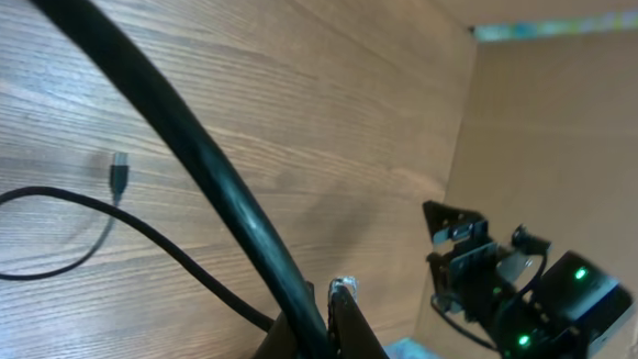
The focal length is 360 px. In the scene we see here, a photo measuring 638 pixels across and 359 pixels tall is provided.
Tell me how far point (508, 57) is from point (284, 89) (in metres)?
0.63

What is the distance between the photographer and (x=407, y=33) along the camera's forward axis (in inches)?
28.48

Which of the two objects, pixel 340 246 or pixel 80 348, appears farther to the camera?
pixel 340 246

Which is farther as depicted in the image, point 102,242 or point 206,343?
point 206,343

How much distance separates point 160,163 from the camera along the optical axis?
1.479 feet

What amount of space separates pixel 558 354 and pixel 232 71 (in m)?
0.49

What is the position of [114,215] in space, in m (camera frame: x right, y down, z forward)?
(-0.242, 0.043, 0.427)

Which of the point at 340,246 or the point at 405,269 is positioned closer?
the point at 340,246

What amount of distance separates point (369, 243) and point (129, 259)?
0.47 metres

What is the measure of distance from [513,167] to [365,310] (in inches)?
18.92

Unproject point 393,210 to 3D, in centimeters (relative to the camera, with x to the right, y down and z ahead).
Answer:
(16.9, 6.9, 80.2)

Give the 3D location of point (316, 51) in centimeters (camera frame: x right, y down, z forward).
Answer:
(-0.3, -21.0, 57.9)

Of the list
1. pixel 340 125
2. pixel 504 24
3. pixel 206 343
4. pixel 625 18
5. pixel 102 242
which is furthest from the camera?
pixel 504 24

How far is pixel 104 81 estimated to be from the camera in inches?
15.58

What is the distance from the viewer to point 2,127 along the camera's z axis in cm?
34.9

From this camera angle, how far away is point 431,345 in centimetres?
93.6

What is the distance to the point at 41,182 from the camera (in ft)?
1.23

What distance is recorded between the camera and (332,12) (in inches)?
23.02

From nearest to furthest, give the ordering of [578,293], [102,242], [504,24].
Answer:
[578,293] < [102,242] < [504,24]

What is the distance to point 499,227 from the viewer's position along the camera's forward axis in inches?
32.87

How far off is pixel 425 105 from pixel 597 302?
1.853 feet

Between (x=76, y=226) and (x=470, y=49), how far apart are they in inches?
36.03

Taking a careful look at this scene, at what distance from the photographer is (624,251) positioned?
66.4 cm
